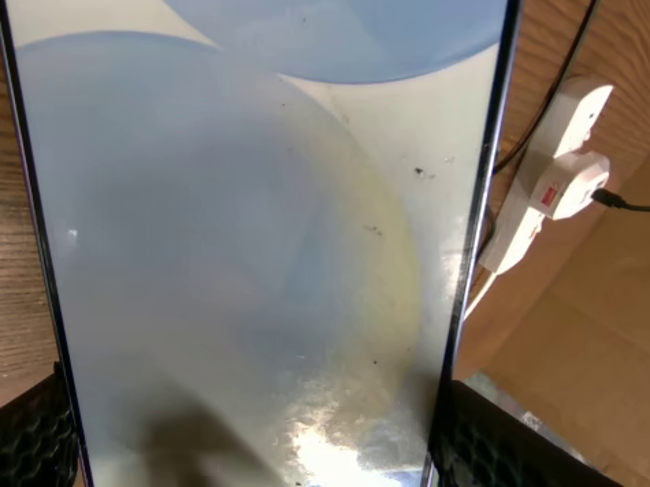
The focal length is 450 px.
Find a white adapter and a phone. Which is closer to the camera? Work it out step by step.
White adapter: pixel (559, 177), depth ≈ 37.4 cm
Phone: pixel (257, 132), depth ≈ 6.7 cm
Depths: 6.7 < 37.4
Answer: phone
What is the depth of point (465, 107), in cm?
6.7
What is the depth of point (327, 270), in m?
0.076
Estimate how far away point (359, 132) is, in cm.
6.8
